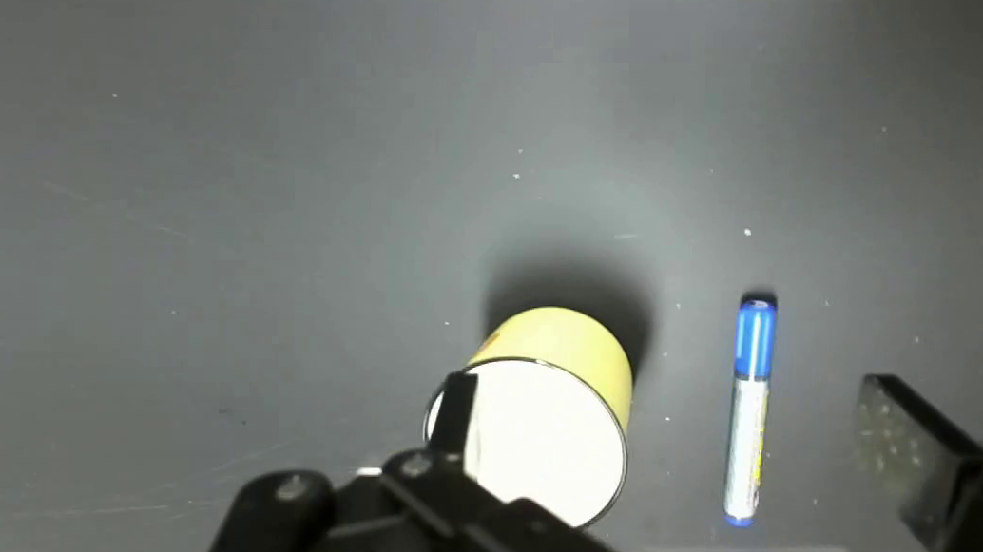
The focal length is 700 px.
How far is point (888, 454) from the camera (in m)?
0.15
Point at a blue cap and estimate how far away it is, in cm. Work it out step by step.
Location: (755, 316)
Endpoints: (752, 377), (758, 300)
Size in the image = √((758 - 752)² + (377 - 300)²) = 77 px
Actual size ≈ 4.3 cm
Distance = focal length · actual size / size in the image = 700 · 4.3 / 77 = 39.1 cm
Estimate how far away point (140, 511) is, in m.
0.51
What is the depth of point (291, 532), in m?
0.10
